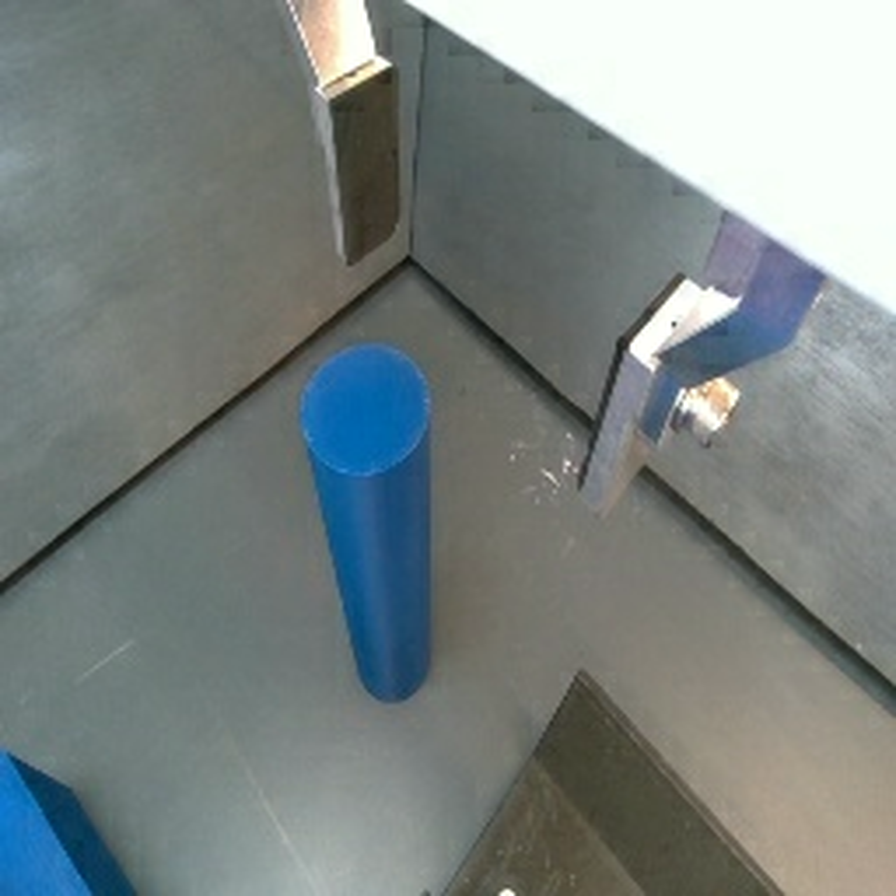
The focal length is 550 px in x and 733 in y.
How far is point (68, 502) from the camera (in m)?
0.32
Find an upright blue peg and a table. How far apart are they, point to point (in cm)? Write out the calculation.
Upright blue peg: pixel (376, 530), depth ≈ 17.4 cm
Table: pixel (176, 670), depth ≈ 28.5 cm
Offset across the image ≈ 13.5 cm
Depth offset = 28.5 - 17.4 = 11.1 cm
Total distance = √(offset across the image² + depth offset²) = √(13.5² + 11.1²) = 17.5 cm
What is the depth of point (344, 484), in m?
0.16
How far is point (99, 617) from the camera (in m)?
0.30
